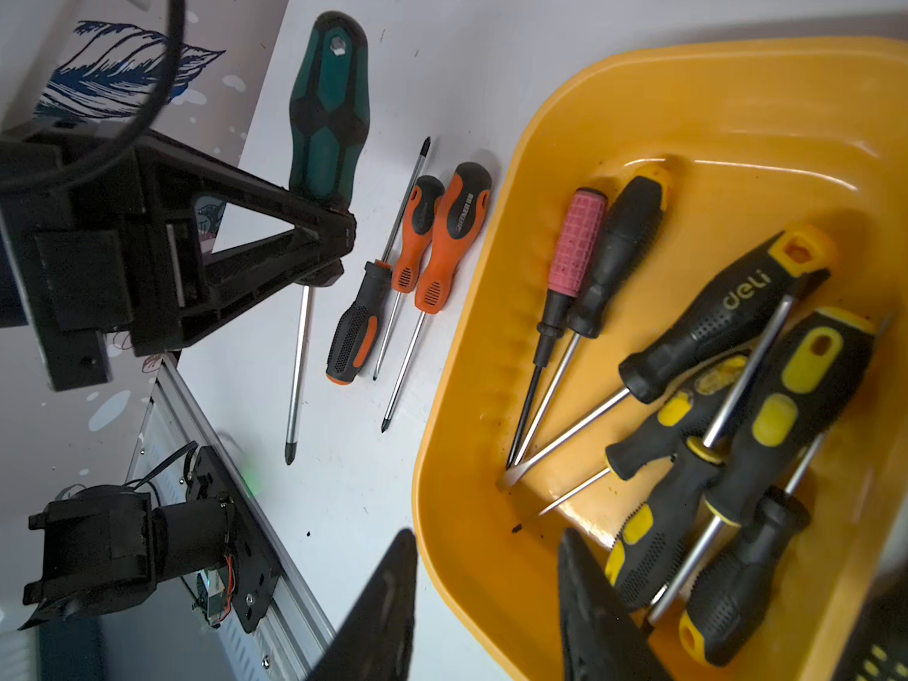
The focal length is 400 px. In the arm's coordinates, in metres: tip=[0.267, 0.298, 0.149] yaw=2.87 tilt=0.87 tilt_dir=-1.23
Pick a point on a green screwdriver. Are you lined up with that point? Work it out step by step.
Green screwdriver: pixel (328, 106)
Going straight down, the gripper lands at: (624, 480)
Gap right in the image ≈ -0.073 m
Gap up in the image ≈ 0.140 m
Image right, in the arm's axes = (cos(yaw), sin(yaw)) = (cos(2.87), sin(2.87)) = (-0.963, 0.268)
Image up, in the arm's axes = (-sin(yaw), cos(yaw)) = (-0.268, -0.963)
Move = gap right · image right + gap up · image up = -0.073 · (-0.963, 0.268) + 0.140 · (-0.268, -0.963) = (0.033, -0.154) m
New position = tip + move = (0.267, 0.298) + (0.033, -0.154) = (0.300, 0.144) m
Length of the move = √(0.033² + (-0.154)²) = 0.157 m
Lined up (within 0.02 m)? 0.157 ≥ 0.02, so no
